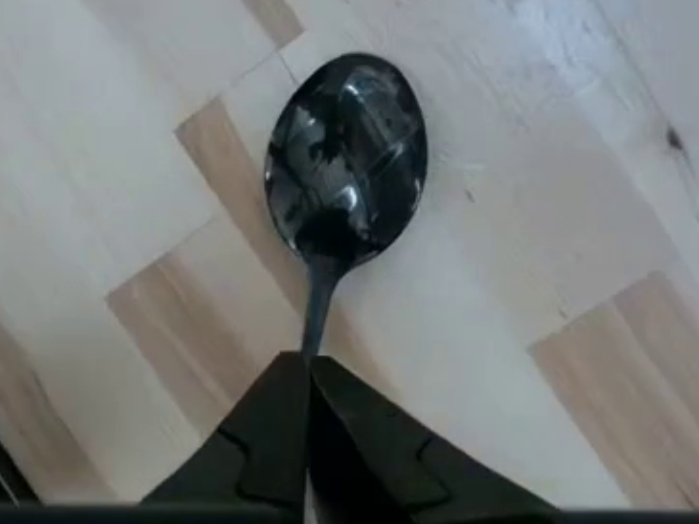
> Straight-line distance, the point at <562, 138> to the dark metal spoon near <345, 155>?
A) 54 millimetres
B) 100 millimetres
A
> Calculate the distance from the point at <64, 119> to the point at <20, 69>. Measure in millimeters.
19 millimetres
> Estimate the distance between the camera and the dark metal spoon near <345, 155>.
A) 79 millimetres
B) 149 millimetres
B
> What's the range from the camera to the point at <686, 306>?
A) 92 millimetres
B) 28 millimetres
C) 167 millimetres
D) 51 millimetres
C
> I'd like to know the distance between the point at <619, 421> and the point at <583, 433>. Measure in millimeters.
9 millimetres
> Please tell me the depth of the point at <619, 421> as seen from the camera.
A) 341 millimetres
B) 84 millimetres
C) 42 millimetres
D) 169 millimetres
D
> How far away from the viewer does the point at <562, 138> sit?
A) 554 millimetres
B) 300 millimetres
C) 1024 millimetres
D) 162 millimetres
D
